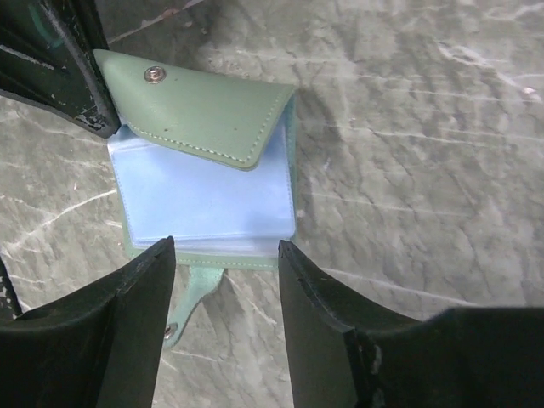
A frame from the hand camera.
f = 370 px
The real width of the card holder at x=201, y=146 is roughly 9.7 cm.
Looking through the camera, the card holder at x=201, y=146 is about 14.1 cm away.
